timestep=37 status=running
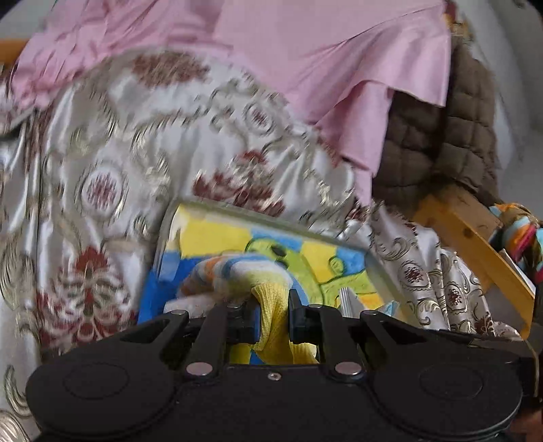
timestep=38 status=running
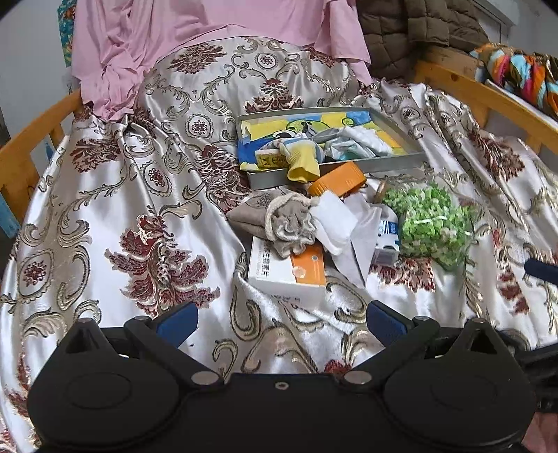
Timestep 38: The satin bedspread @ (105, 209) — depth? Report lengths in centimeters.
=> 27.9 cm
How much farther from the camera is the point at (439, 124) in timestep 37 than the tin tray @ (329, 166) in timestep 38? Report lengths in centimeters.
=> 14.3 cm
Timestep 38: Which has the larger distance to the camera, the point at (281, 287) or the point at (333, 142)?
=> the point at (333, 142)
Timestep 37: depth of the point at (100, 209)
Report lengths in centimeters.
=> 22.8 cm
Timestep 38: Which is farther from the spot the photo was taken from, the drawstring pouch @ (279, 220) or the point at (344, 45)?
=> the point at (344, 45)
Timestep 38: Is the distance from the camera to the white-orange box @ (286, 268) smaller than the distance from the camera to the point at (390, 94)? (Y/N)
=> Y
